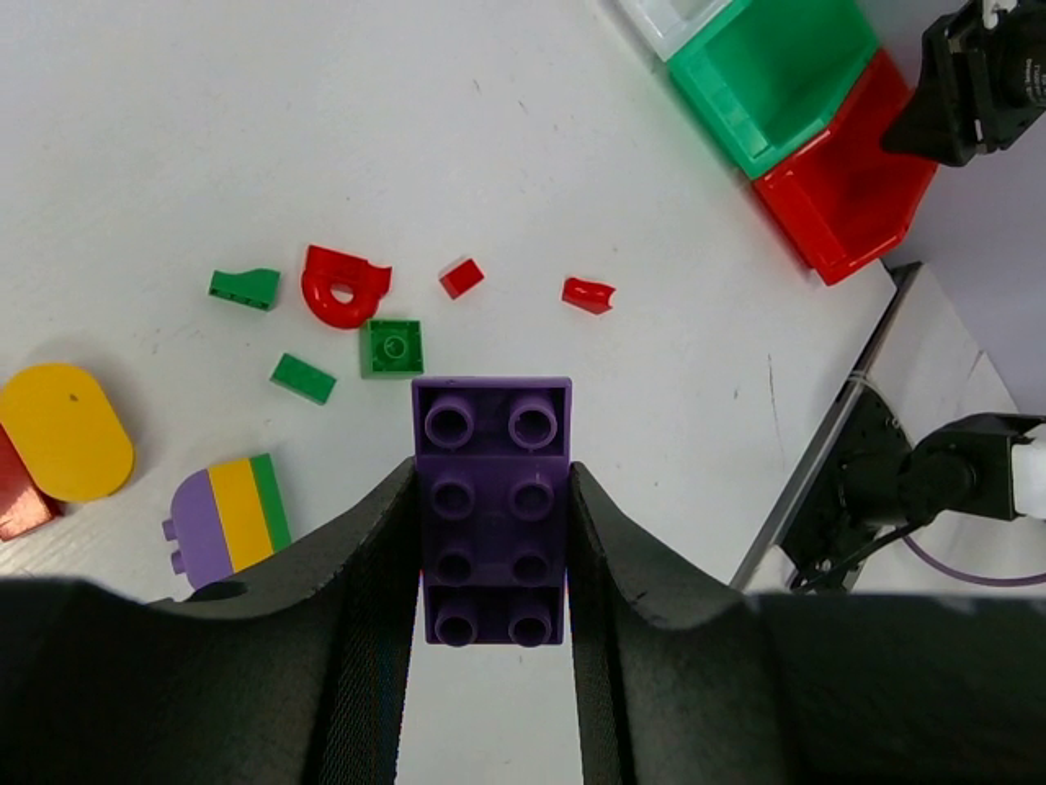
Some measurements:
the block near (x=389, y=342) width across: 33 millimeters
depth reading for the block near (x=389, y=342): 366 millimeters
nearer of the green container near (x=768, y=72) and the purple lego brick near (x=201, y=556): The purple lego brick
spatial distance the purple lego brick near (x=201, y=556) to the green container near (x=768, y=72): 626 millimeters
